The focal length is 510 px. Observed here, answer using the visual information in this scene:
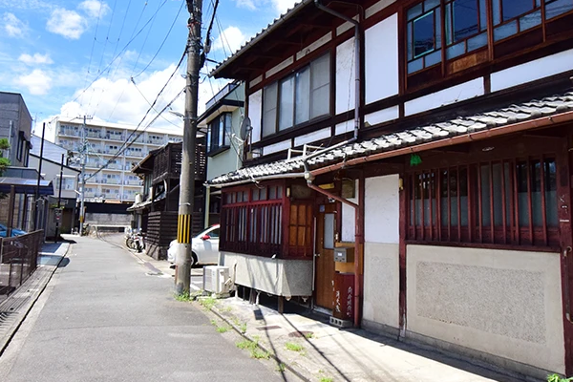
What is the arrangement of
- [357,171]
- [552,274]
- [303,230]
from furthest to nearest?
[303,230]
[357,171]
[552,274]

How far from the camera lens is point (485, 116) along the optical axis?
5865 millimetres

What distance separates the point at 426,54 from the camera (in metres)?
8.08

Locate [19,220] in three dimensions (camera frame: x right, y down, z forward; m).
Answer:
(-19.85, 2.09, 37.47)

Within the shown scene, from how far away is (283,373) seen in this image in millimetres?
6874

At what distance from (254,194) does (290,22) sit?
4.45 metres

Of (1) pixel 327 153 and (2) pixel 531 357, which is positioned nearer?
(2) pixel 531 357

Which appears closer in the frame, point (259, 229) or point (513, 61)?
point (513, 61)

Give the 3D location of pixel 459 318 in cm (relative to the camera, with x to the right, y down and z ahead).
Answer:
(231, 169, 703)

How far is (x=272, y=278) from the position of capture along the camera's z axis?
1132 centimetres

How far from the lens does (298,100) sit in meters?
12.1

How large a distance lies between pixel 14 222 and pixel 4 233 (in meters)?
15.2

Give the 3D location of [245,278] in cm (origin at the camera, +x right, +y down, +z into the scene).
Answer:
(-103, 214, 1284)

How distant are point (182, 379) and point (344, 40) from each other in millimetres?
7058

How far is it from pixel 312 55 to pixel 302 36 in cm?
66

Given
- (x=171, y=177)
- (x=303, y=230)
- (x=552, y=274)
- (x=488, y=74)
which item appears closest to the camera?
(x=552, y=274)

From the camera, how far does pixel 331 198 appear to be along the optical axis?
9387 mm

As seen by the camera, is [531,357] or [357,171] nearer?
[531,357]

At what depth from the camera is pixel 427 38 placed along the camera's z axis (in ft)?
26.6

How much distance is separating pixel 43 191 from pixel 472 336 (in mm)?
31561

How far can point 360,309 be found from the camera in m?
9.25

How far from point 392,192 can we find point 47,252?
2451 centimetres

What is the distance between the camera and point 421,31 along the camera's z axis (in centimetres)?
823
